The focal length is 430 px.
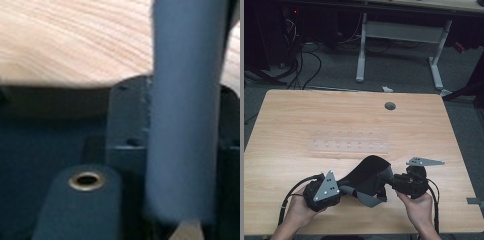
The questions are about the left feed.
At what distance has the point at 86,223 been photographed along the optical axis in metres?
0.065

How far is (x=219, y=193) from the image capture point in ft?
0.265

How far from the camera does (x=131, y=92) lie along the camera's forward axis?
10.8 cm

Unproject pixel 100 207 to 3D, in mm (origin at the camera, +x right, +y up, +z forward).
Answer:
(-3, -14, 68)

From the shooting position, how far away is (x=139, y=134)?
86 millimetres

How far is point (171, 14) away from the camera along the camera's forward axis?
0.079m

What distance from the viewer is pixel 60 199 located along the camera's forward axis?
7.0cm

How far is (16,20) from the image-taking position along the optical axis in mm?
395

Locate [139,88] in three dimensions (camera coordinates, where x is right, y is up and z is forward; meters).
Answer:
(0.005, 0.008, 0.110)

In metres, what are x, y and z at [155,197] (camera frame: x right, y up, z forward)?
(0.006, -0.014, 0.078)

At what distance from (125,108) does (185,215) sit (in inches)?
1.19

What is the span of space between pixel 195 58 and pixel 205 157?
0.058 ft

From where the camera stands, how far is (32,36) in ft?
1.207

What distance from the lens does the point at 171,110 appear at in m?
0.077

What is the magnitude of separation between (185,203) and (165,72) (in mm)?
24

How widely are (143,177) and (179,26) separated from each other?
29mm
